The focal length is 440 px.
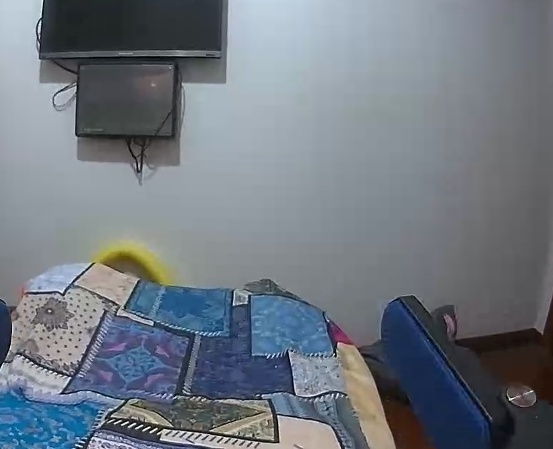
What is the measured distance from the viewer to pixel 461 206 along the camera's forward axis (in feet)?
6.089

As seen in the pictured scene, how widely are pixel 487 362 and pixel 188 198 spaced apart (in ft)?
5.284

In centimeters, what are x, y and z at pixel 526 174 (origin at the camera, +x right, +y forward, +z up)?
(122.2, 187.5, 20.0)

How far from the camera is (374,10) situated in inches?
64.60

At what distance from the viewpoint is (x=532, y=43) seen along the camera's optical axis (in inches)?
69.27

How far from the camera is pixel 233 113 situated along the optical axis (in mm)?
1651

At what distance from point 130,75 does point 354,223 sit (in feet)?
3.480

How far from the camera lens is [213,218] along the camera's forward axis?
5.651 ft

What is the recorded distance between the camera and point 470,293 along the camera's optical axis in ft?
6.427

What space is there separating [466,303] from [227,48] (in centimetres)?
157.4

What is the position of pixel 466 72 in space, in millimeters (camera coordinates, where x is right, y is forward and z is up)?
(862, 1740, 631)

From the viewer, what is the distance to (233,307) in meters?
1.067

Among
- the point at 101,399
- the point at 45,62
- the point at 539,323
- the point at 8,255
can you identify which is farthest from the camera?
the point at 539,323

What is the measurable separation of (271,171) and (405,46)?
77.6 centimetres

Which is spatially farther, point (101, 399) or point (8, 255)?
point (8, 255)

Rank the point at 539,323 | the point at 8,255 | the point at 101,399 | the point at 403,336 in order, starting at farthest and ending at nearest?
the point at 539,323
the point at 8,255
the point at 101,399
the point at 403,336

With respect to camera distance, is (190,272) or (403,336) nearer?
(403,336)

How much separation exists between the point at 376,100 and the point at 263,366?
47.99 inches

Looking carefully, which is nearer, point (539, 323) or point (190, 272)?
point (190, 272)

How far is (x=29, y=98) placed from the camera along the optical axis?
1532 mm

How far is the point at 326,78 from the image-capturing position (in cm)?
167.0

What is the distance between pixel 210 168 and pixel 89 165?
0.483 metres

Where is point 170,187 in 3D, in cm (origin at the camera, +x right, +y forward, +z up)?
(-41.1, 167.6, 14.3)
